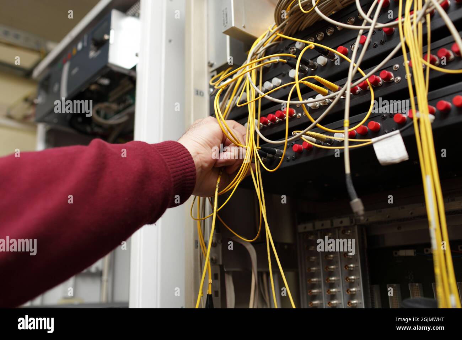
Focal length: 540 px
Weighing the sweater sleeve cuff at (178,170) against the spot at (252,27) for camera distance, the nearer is the sweater sleeve cuff at (178,170).
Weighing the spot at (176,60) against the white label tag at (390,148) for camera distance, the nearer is the white label tag at (390,148).
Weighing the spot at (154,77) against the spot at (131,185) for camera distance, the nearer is the spot at (131,185).
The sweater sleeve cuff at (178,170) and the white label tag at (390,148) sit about twenty-eight centimetres from each other.
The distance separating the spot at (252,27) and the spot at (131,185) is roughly forty-one centimetres.
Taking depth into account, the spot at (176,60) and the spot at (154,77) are six centimetres apart.
